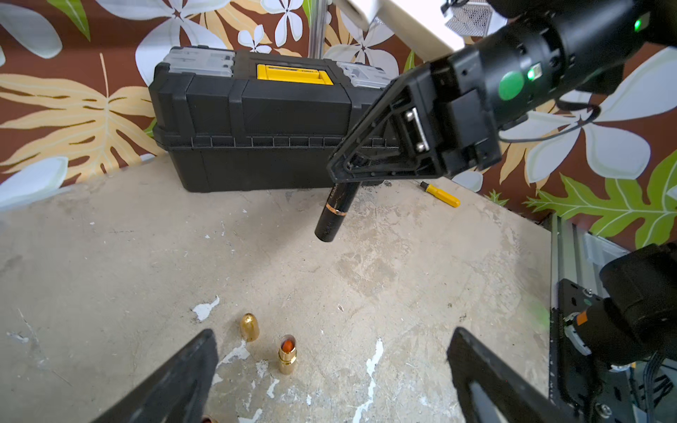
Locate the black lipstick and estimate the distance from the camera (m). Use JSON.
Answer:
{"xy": [335, 212], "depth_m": 0.203}

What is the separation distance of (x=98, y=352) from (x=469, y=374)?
13.69 inches

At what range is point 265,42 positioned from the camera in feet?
1.962

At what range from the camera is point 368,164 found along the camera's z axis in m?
0.187

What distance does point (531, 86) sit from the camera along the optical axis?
14.6cm

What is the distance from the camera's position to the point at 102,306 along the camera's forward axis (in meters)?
0.276

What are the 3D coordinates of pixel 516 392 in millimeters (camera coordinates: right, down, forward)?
(49, 47, 64)

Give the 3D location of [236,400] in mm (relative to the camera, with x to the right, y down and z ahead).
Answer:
(-100, 181, 237)

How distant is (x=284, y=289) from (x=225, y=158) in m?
0.221

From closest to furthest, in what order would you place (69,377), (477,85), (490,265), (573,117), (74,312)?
1. (477,85)
2. (69,377)
3. (74,312)
4. (490,265)
5. (573,117)

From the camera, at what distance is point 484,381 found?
0.075 m

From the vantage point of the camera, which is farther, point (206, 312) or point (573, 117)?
point (573, 117)

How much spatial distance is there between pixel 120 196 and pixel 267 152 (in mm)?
255

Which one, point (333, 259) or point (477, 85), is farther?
point (333, 259)

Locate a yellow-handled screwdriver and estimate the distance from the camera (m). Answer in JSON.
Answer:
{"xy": [441, 194], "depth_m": 0.519}

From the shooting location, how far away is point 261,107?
35.2 cm

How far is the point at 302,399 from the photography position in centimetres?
24.6

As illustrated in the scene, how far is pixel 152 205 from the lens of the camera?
1.292ft

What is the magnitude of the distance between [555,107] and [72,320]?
0.814 metres
